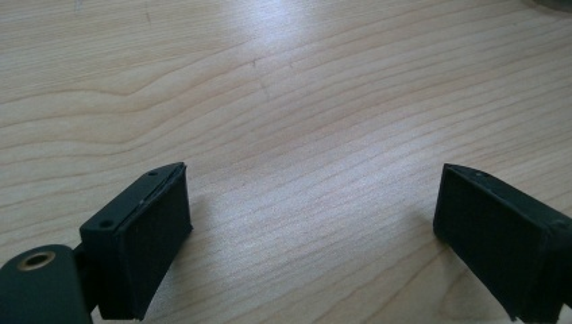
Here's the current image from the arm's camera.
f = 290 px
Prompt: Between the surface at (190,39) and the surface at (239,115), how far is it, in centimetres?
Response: 5.3cm

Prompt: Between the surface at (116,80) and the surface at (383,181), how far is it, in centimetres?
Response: 12.3cm

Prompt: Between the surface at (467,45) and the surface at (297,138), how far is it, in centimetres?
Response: 9.9cm

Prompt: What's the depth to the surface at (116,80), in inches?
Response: 5.1in

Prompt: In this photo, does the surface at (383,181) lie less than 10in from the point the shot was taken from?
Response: Yes

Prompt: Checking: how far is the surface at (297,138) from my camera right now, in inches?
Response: 4.6in

